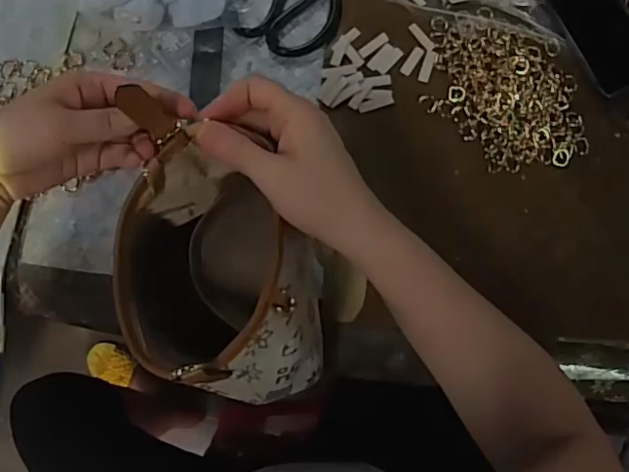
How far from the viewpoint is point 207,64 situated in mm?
531

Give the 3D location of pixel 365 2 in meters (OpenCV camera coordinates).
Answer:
(0.056, -0.213, 0.533)

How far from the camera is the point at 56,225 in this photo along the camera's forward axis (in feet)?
1.611

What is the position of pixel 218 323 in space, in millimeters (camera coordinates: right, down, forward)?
(-63, 59, 397)

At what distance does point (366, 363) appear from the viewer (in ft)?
1.585

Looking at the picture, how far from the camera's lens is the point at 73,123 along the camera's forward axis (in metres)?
0.334

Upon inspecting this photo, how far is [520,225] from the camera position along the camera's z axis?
484 mm

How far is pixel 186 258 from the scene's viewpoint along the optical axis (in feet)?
1.384

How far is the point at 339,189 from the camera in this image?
352mm

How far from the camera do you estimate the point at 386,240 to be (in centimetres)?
36.2

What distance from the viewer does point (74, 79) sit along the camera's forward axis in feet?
1.151

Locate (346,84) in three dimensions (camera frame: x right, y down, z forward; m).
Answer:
(0.031, -0.129, 0.514)
